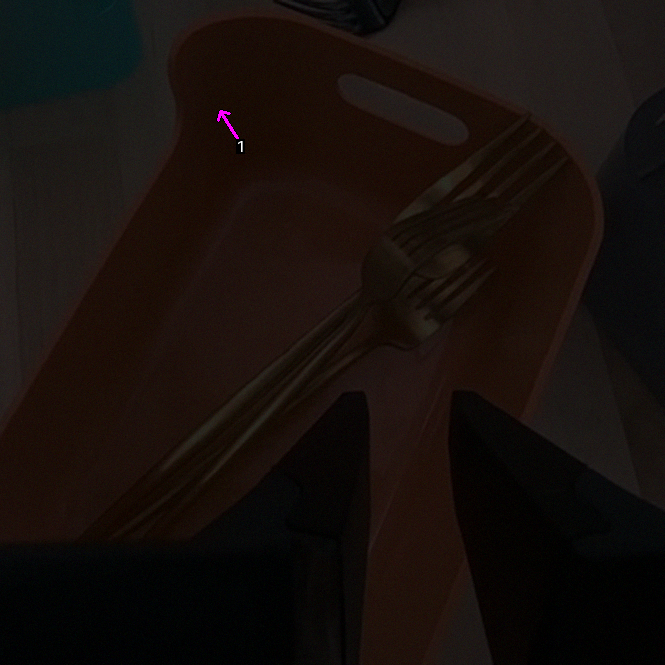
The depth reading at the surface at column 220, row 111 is 0.216m.
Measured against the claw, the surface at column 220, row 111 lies left.
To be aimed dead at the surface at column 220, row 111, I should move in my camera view up.
